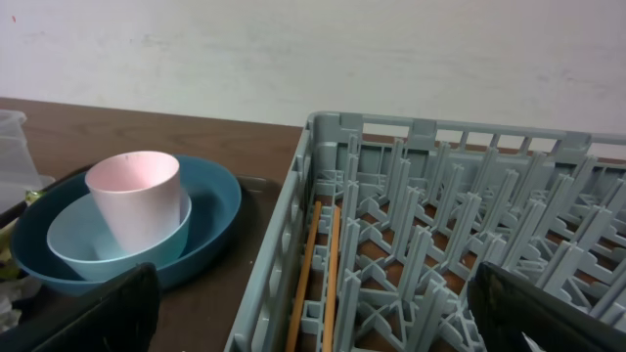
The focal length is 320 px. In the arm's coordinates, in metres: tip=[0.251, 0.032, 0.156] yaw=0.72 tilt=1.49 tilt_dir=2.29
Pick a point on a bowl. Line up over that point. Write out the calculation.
Bowl: pixel (83, 243)
Spot straight below the gripper: below the image
Error right in the image ≈ -0.210 m
Error up in the image ≈ 0.155 m
Image right, in the arm's axes = (cos(yaw), sin(yaw)) = (cos(0.72), sin(0.72)) = (0.752, 0.659)
Image up, in the arm's axes = (-sin(yaw), cos(yaw)) = (-0.659, 0.752)
Move = error right × image right + error up × image up = -0.210 × (0.752, 0.659) + 0.155 × (-0.659, 0.752) = (-0.260, -0.022) m
Goal = tip + move = (0.251, 0.032) + (-0.260, -0.022) = (-0.009, 0.010) m
Distance to move = √((-0.260)² + (-0.022)²) = 0.261 m
Lined up before moving (within 0.02 m)? 0.261 ≥ 0.02, so no
